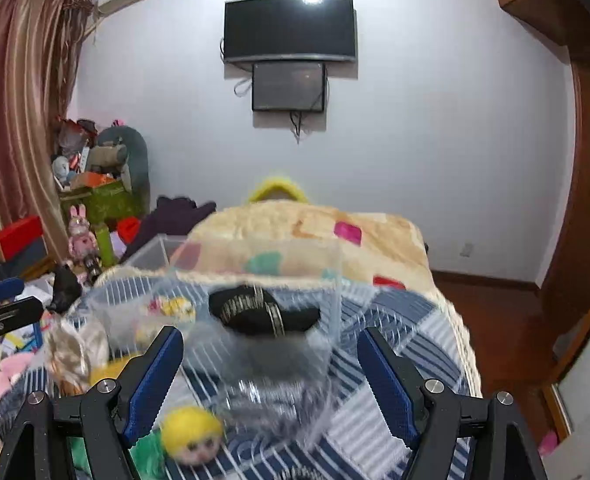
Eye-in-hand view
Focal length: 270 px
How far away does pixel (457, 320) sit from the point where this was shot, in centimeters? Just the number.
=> 28.9
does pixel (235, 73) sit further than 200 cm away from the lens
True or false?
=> False
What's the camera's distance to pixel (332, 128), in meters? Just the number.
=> 1.430
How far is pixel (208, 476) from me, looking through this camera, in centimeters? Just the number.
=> 13.7
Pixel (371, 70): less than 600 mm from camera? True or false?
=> False
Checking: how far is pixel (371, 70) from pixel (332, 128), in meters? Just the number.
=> 0.426
